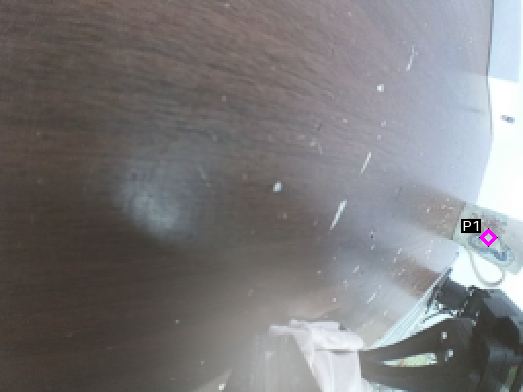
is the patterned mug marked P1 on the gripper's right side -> Yep.
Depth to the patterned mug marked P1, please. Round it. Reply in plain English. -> From where the picture was taken, the patterned mug marked P1 is about 35cm away.
